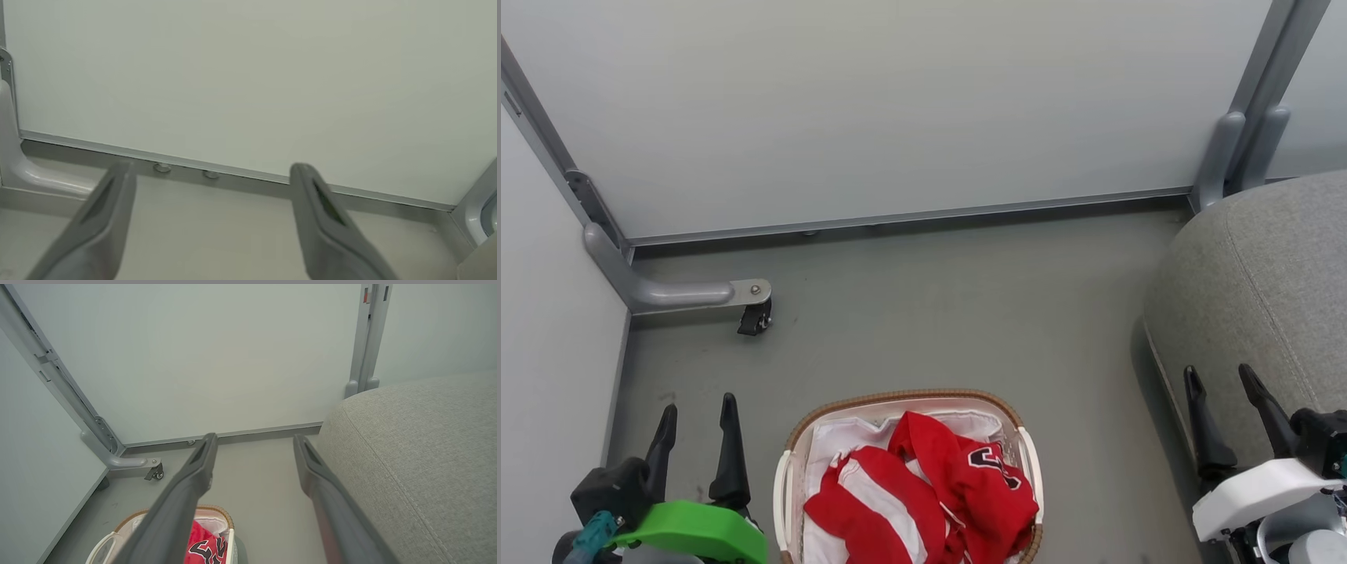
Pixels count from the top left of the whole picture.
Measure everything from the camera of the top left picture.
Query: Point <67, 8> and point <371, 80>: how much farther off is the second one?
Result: Something like 136 mm.
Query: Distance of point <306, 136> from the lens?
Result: Depth: 740 mm.
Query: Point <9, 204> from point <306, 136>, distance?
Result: Roughly 559 mm in a straight line.
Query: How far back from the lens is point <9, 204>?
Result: Estimated at 622 mm.
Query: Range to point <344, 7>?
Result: Looks like 603 mm.
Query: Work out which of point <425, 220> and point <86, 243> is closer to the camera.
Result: Going with point <86, 243>.
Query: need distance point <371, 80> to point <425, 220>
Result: I'd say 447 mm.
